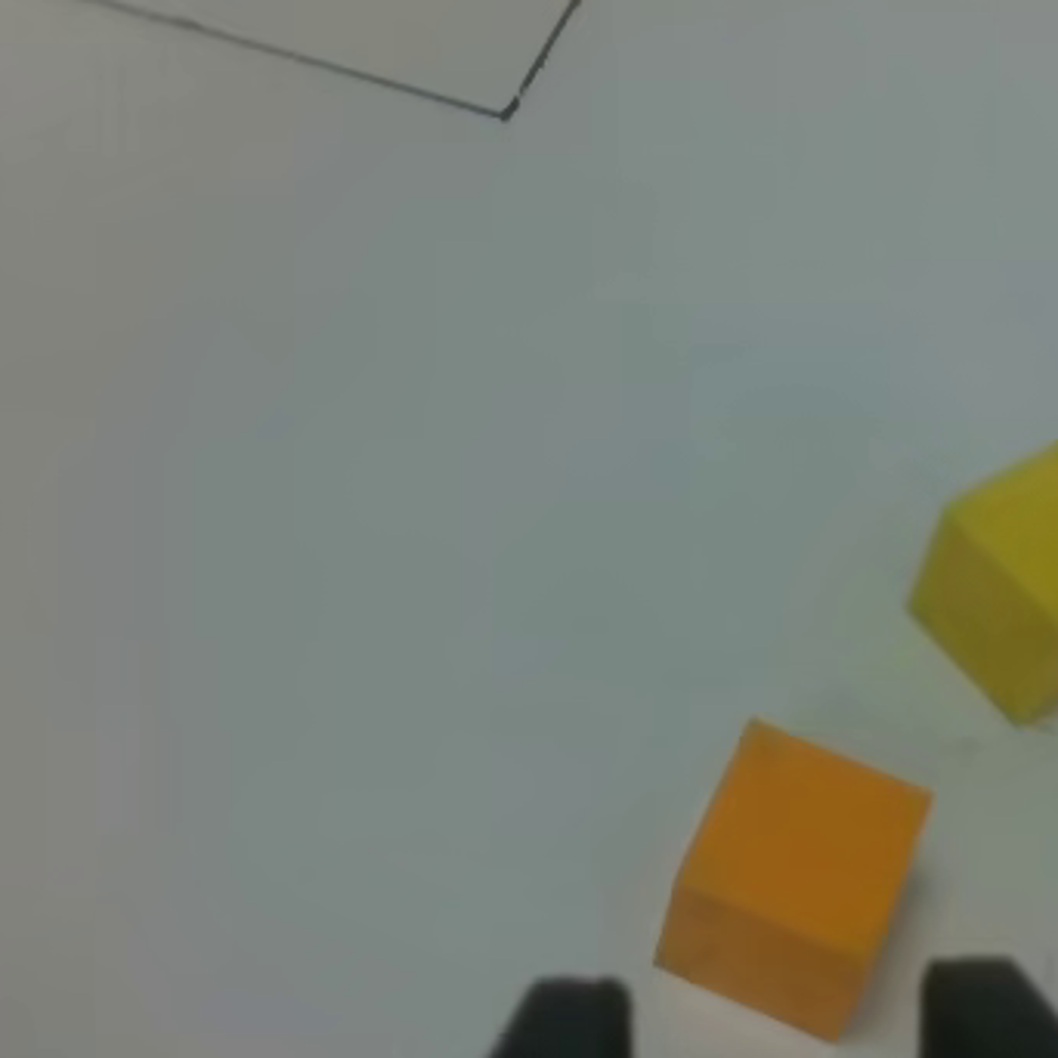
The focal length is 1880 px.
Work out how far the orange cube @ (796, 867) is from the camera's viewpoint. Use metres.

0.361

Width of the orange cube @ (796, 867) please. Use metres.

0.040

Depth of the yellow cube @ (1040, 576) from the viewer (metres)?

0.410

